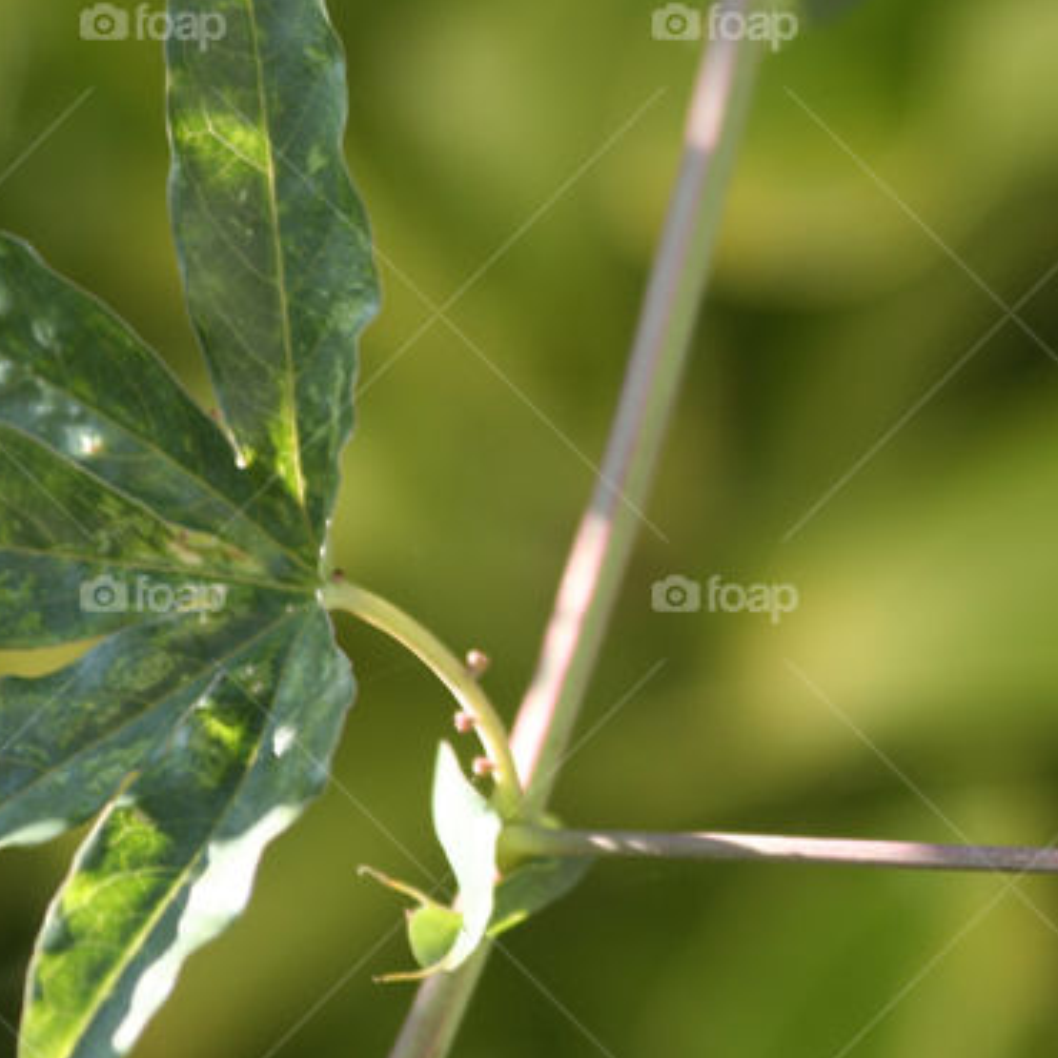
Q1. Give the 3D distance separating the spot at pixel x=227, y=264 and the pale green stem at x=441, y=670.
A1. ~1.2 in.

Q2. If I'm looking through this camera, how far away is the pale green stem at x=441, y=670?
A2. ~10.0 in.

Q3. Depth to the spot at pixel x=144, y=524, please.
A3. ~10.4 in.

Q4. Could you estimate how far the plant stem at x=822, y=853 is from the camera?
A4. ~9.8 in.

